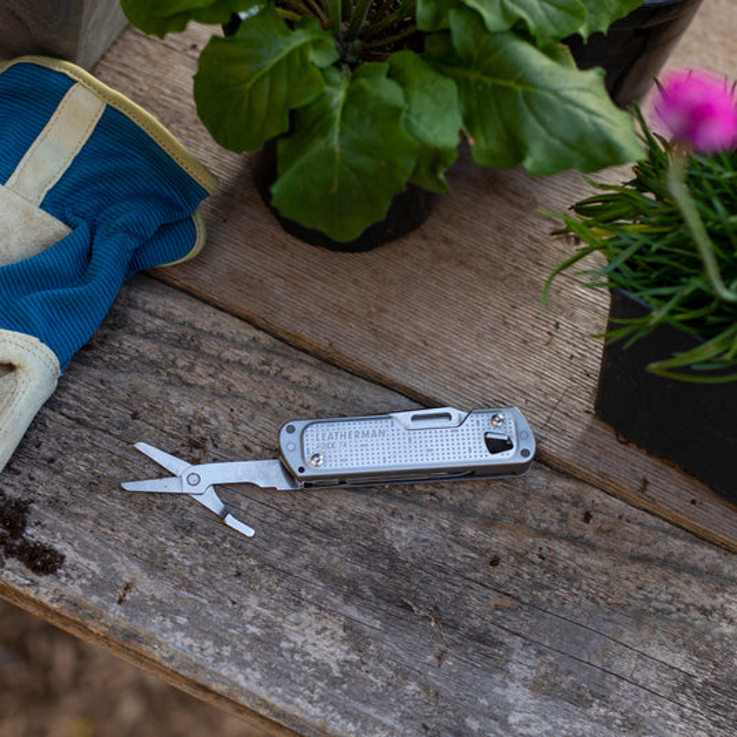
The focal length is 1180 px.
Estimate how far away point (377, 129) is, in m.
0.384
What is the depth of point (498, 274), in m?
0.485
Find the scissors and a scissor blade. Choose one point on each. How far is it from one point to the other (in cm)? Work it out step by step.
Scissors: at (362, 457), depth ≈ 43.5 cm
Scissor blade: at (157, 486), depth ≈ 43.5 cm
Difference across the image ≈ 7.6 cm
Depth difference = 43.5 - 43.5 = 0.0 cm
Total distance = sqrt(difference across the image^2 + depth difference^2) = sqrt(7.6^2 + 0.0^2) = 7.6 cm
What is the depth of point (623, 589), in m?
0.438
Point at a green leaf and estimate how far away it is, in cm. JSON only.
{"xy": [531, 102], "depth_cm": 38.8}
